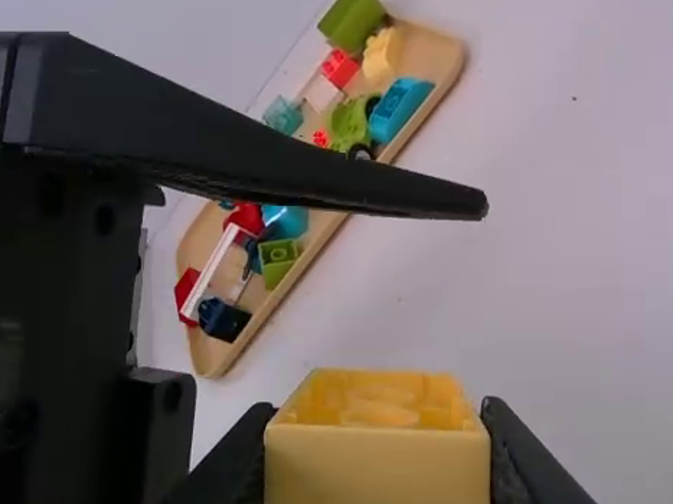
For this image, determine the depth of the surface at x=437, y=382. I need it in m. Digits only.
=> 0.111
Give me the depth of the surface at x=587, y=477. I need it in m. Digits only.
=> 0.243
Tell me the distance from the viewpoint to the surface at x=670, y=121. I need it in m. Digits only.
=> 0.284
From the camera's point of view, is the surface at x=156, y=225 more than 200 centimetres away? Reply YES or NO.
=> NO
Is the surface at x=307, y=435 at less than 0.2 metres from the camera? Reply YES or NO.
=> YES
